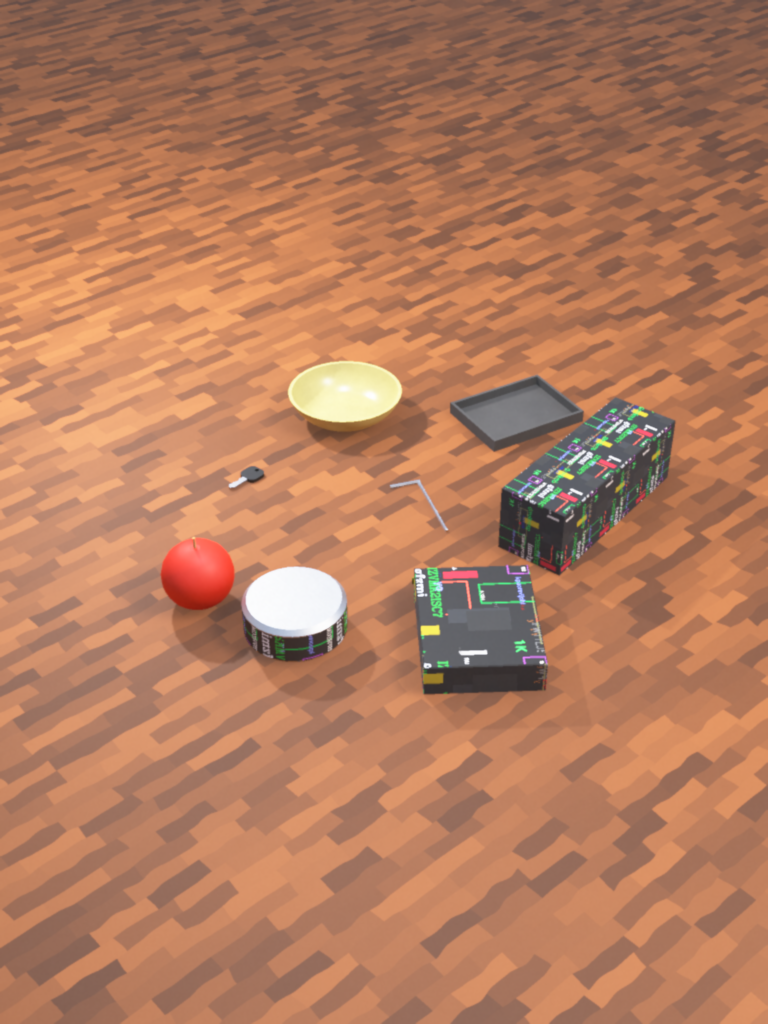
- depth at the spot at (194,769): 1.02 metres
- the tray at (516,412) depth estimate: 1.39 metres
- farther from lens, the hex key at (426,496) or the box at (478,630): the hex key
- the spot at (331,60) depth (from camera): 2.22 metres
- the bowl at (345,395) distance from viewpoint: 1.41 metres
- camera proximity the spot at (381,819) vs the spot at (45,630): the spot at (381,819)
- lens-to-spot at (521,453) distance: 1.34 metres
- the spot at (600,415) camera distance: 1.27 metres
